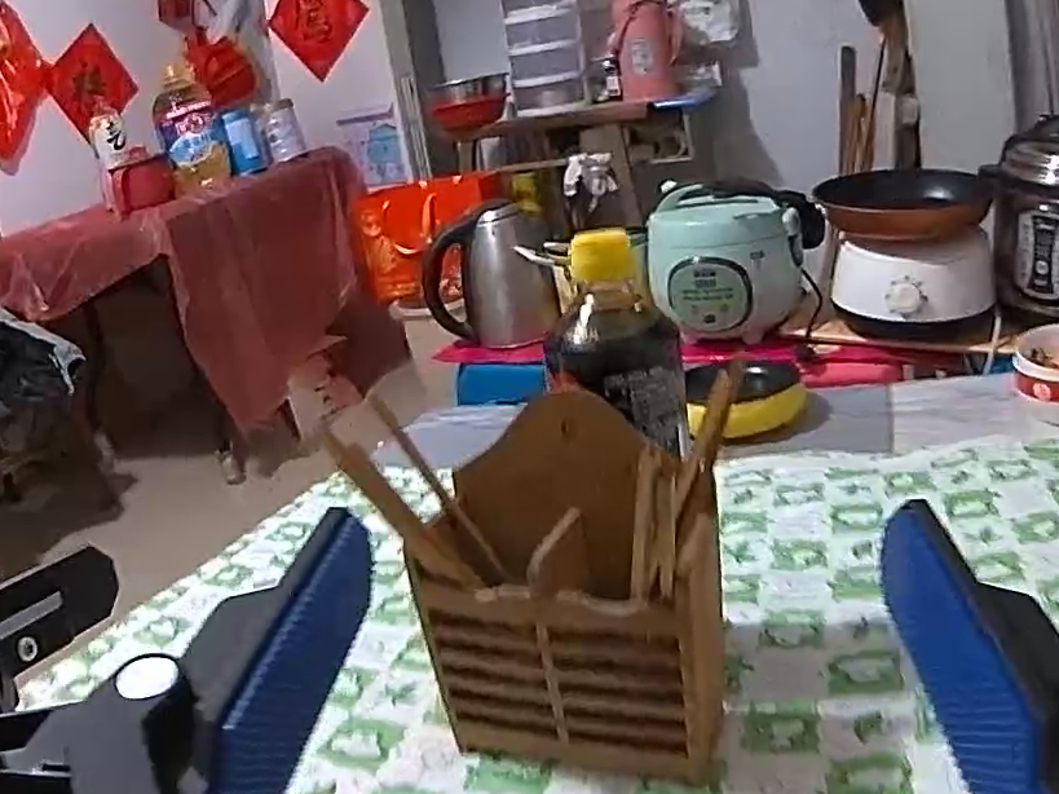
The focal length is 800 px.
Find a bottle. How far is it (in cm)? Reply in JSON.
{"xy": [614, 345], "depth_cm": 40.1}
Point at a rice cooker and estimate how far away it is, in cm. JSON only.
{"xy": [729, 246], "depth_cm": 104.6}
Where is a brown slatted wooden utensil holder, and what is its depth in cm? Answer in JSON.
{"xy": [550, 666], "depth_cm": 35.6}
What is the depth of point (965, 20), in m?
2.075
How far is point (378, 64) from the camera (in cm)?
245.5
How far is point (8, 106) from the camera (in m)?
1.924
